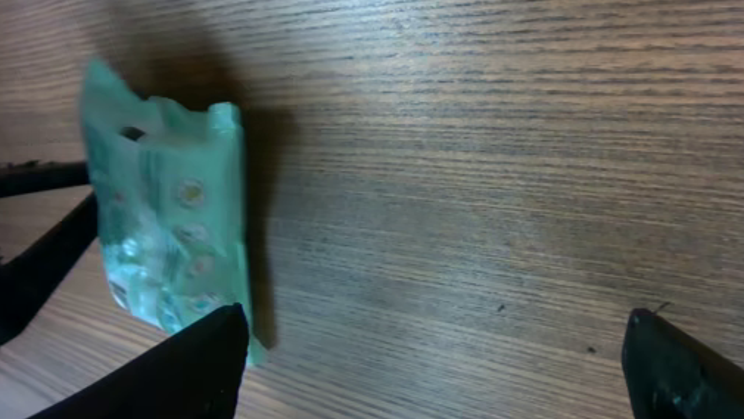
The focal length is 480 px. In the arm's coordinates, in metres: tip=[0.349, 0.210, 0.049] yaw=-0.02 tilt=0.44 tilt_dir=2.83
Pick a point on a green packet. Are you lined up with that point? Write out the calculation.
Green packet: at (165, 149)
Where the gripper would land: (515, 216)
Offset right in the picture: about -0.119 m
Offset up in the picture: about 0.013 m
Picture right, in the arm's axes = (cos(yaw), sin(yaw)) = (cos(-0.02), sin(-0.02)) = (1.000, -0.020)
Picture up, in the arm's axes = (-sin(yaw), cos(yaw)) = (0.020, 1.000)
Move = offset right * picture right + offset up * picture up = -0.119 * (1.000, -0.020) + 0.013 * (0.020, 1.000) = (-0.119, 0.015) m
Goal = tip + move = (0.349, 0.210) + (-0.119, 0.015) = (0.230, 0.225) m
Length of the move = sqrt((-0.119)^2 + 0.015^2) = 0.120 m
Lined up (within 0.02 m)? 0.120 >= 0.02, so no
